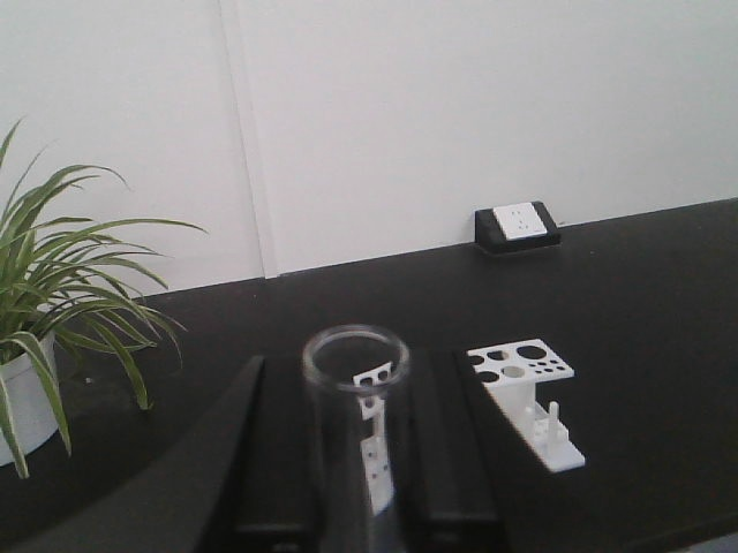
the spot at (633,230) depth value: 118.3 centimeters
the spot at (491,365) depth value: 60.4 centimeters
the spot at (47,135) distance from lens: 95.4 centimeters
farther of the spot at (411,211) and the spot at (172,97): the spot at (411,211)
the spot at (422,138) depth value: 110.5 centimeters
